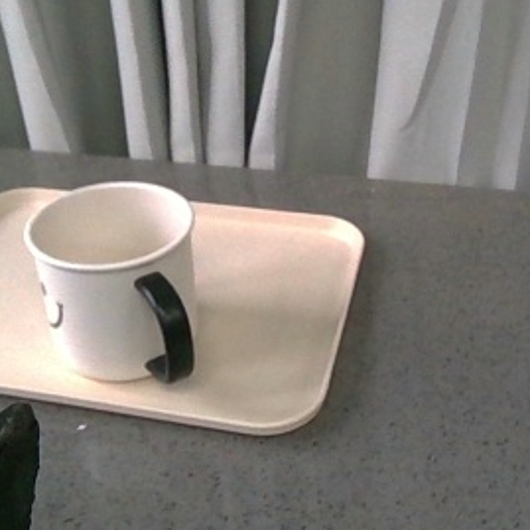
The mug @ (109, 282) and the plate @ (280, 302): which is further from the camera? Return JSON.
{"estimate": "plate"}
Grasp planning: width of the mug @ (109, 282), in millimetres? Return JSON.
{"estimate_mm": 82}
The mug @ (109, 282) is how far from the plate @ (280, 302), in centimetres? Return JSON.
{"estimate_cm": 15.2}
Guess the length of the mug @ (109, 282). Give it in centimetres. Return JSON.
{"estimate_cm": 11.9}
